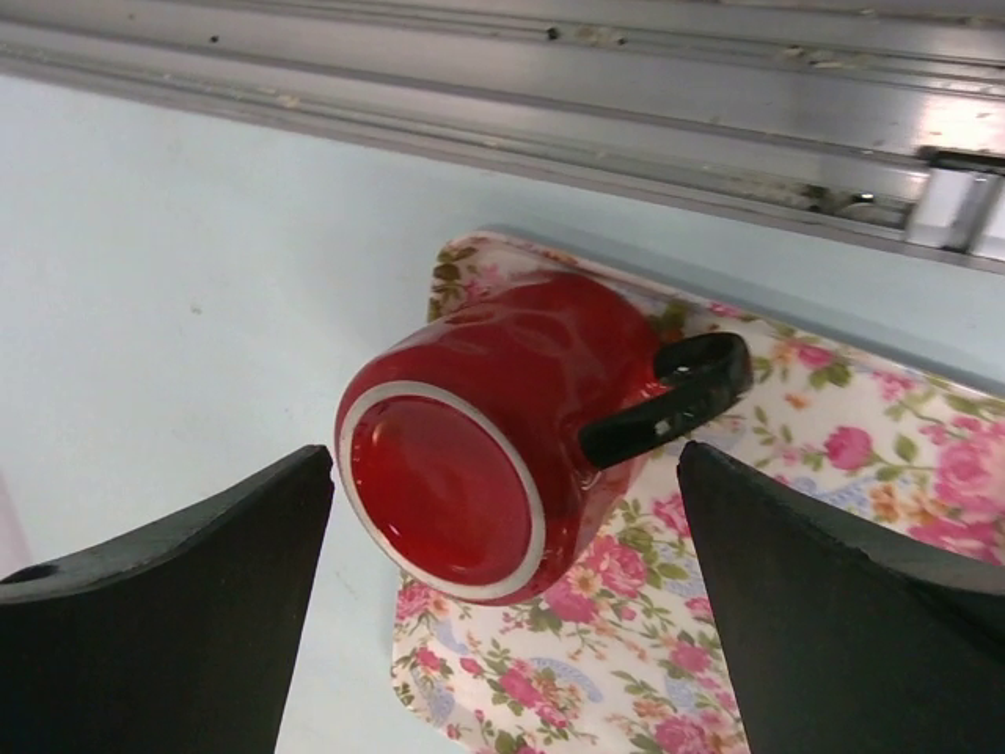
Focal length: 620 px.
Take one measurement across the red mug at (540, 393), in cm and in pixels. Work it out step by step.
True size ~ 11.0 cm
Edge pixels: (385, 549), (629, 305)
Apparent size = sqrt((629 - 385)**2 + (549 - 305)**2) = 345 px
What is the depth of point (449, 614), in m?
0.33
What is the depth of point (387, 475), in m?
0.18
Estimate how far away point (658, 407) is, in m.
0.15
